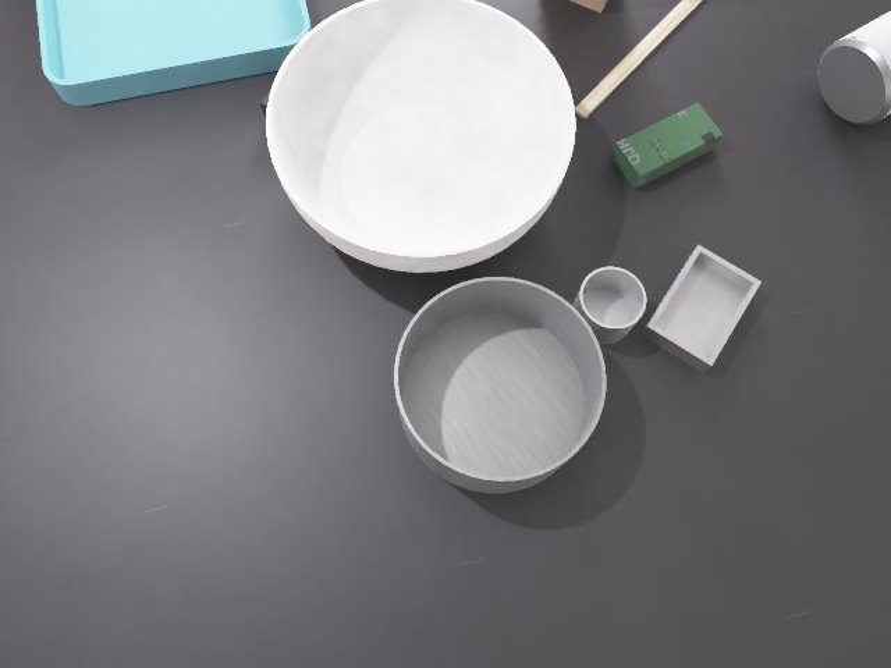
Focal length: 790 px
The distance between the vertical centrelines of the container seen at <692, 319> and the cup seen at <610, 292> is 7.5 centimetres.
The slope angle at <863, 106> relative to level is 90 degrees.
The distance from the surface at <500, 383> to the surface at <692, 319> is 15.9 centimetres.
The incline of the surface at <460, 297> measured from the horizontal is 89 degrees.
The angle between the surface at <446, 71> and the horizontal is 47 degrees.
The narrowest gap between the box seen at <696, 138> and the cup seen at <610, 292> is 9.3 centimetres.
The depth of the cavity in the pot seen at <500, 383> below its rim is 6.1 centimetres.
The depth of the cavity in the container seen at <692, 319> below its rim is 1.5 centimetres.
